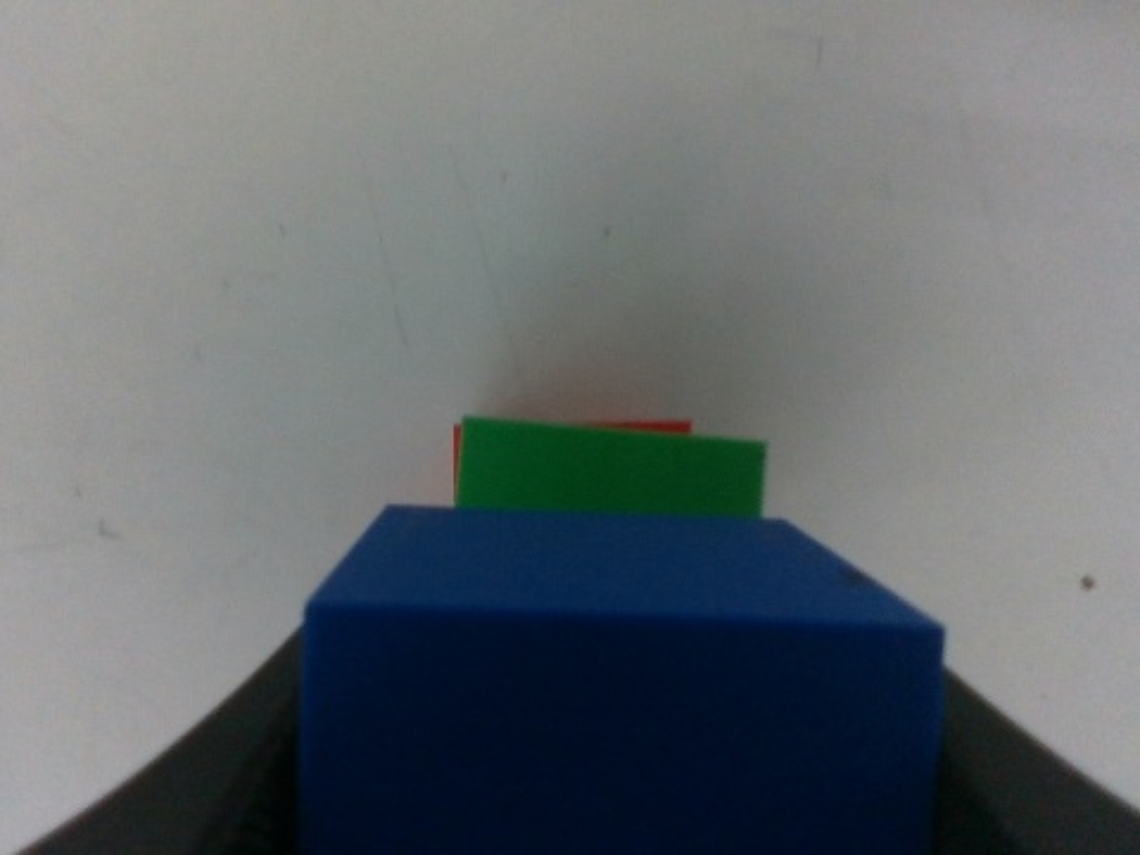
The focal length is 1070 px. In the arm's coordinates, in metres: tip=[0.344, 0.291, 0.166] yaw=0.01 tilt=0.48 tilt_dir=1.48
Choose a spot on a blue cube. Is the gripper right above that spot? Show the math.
Blue cube: at (621, 692)
Where the gripper would land: (575, 722)
Gap right in the picture ≈ 0.002 m
Gap up in the picture ≈ 0.006 m
Picture right, in the arm's axes = (cos(yaw), sin(yaw)) = (cos(0.01), sin(0.01)) = (1.000, 0.010)
Picture up, in the arm's axes = (-sin(yaw), cos(yaw)) = (-0.010, 1.000)
Move = gap right × picture right + gap up × picture up = 0.002 × (1.000, 0.010) + 0.006 × (-0.010, 1.000) = (0.002, 0.006) m
Target = tip + move = (0.344, 0.291) + (0.002, 0.006) = (0.346, 0.297) m
Distance to move = √(0.002² + 0.006²) = 0.006 m
Lined up (within 0.02 m)? 0.006 < 0.02, so yes
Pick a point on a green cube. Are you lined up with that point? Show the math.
Green cube: at (609, 466)
Where the gripper would land: (575, 722)
Gap right in the picture ≈ 0.011 m
Gap up in the picture ≈ 0.034 m
Picture right, in the arm's axes = (cos(yaw), sin(yaw)) = (cos(0.01), sin(0.01)) = (1.000, 0.010)
Picture up, in the arm's axes = (-sin(yaw), cos(yaw)) = (-0.010, 1.000)
Move = gap right × picture right + gap up × picture up = 0.011 × (1.000, 0.010) + 0.034 × (-0.010, 1.000) = (0.011, 0.034) m
Target = tip + move = (0.344, 0.291) + (0.011, 0.034) = (0.355, 0.325) m
Distance to move = √(0.011² + 0.034²) = 0.036 m
Lined up (within 0.02 m)? 0.036 ≥ 0.02, so no
